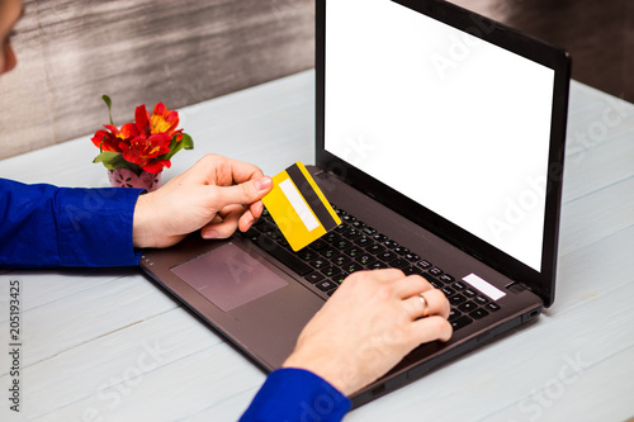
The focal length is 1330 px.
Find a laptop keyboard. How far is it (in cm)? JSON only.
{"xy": [367, 256], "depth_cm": 137.8}
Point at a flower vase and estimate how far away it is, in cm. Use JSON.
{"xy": [133, 179], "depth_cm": 151.7}
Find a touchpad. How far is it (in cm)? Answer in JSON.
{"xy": [228, 276], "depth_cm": 137.3}
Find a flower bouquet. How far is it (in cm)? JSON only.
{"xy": [140, 146], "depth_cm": 147.9}
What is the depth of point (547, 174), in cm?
125.9
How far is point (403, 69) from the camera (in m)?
1.411
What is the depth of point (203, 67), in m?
1.818
